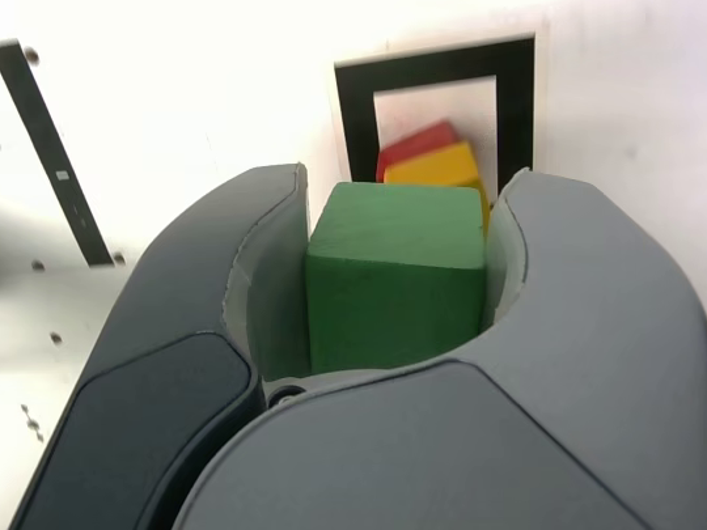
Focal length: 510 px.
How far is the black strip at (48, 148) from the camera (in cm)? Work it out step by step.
Actual span ≈ 14.8 cm
Endpoints: (3, 42), (98, 265)
Span in the image = sqrt((98 - 3)^2 + (265 - 42)^2) = 242 px
Depth = focal length * actual span / span in the image = 510 * 14.8 / 242 = 31.2 cm
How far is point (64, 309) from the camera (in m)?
0.375
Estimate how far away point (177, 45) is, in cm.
27.0
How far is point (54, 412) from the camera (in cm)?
43.5
